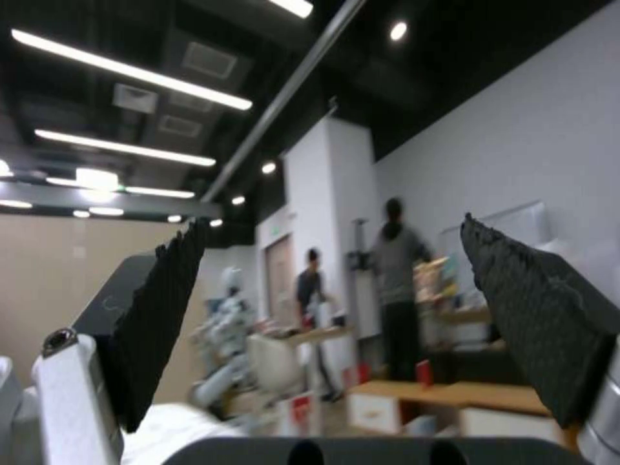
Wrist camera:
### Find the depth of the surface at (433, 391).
Roughly 209.5 centimeters.

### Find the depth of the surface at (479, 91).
Roughly 487.5 centimeters.

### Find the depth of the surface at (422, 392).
Roughly 211.5 centimeters.

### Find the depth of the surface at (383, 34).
Roughly 489.8 centimeters.

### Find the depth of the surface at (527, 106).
Roughly 437.6 centimeters.

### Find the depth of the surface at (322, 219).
Roughly 502.3 centimeters.

